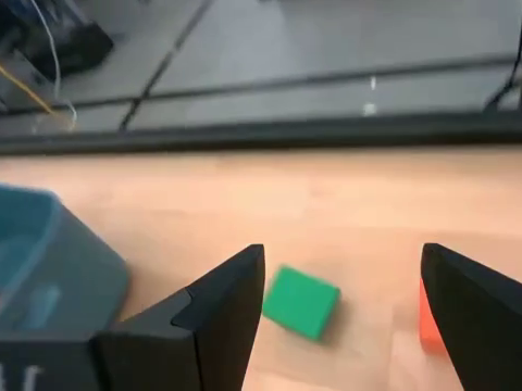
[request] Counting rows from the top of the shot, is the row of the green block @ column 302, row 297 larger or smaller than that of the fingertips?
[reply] larger
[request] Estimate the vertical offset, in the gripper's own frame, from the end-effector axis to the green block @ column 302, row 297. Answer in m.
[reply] 0.059 metres down
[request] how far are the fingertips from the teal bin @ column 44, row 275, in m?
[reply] 0.172 metres
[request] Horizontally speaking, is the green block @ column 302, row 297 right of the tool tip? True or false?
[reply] false
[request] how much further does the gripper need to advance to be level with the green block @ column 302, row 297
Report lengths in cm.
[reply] 5.9 centimetres
